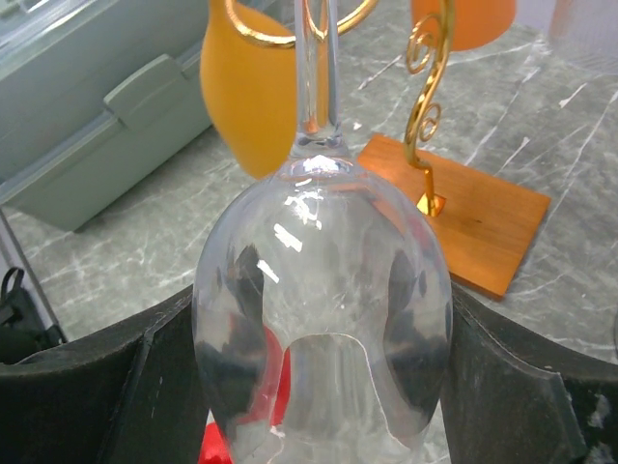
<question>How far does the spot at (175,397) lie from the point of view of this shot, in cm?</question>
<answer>The spot at (175,397) sits about 10.4cm away.</answer>
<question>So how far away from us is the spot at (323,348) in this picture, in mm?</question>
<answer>Roughly 89mm from the viewpoint.</answer>
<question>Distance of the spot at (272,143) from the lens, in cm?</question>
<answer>Approximately 27.4cm.</answer>
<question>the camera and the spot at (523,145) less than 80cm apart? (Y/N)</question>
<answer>Y</answer>
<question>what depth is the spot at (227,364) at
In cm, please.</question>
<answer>Approximately 9.4cm.</answer>
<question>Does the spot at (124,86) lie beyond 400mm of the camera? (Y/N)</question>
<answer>Y</answer>
